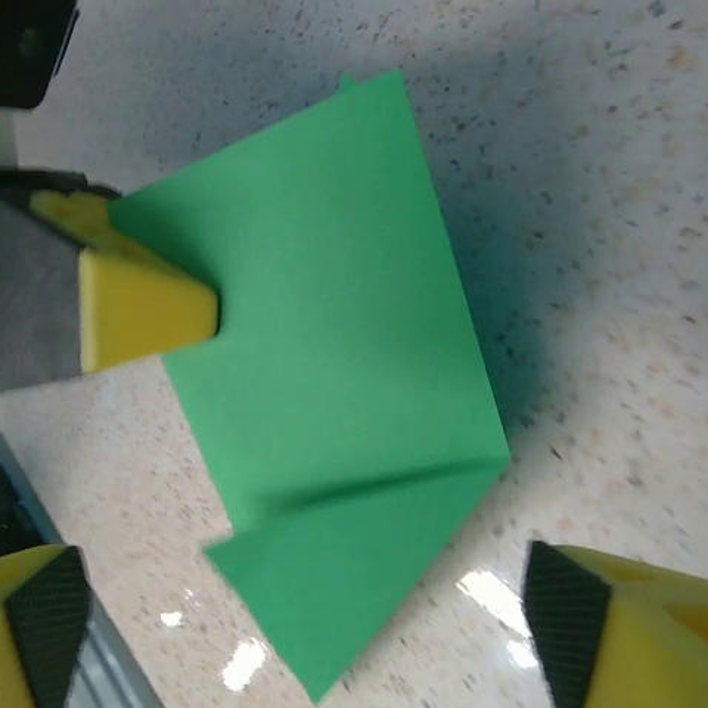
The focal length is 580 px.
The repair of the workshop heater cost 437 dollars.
(1) how far r the fingers from the paper located at (326, 326)
[cm] Just the number.
Solution: 7.6
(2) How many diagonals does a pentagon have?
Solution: A pentagon has five diagonals.
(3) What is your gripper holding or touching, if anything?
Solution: It seems to be touching a green paper.
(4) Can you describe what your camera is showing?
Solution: A folded piece of green paper is above a pale speckled surface, with yellow and dark gripper parts around the edges of the view.
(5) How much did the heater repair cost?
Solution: 437 dollars.
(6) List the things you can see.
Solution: Green folded paper, yellow and black gripper parts, speckled surface.
